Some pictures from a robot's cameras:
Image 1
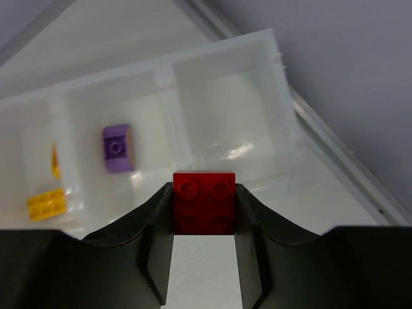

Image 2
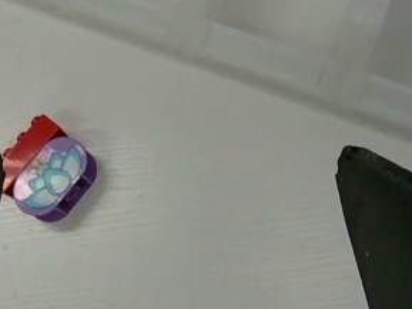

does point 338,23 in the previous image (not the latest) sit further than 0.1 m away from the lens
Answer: yes
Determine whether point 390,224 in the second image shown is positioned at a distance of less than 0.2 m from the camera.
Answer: yes
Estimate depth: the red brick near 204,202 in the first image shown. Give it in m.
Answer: 0.130 m
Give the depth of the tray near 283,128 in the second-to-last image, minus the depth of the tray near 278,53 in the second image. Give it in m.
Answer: -0.139 m
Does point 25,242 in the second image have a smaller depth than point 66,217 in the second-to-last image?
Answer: no
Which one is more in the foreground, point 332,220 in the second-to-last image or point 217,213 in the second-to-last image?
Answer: point 217,213 in the second-to-last image
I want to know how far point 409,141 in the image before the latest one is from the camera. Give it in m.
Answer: 0.260 m
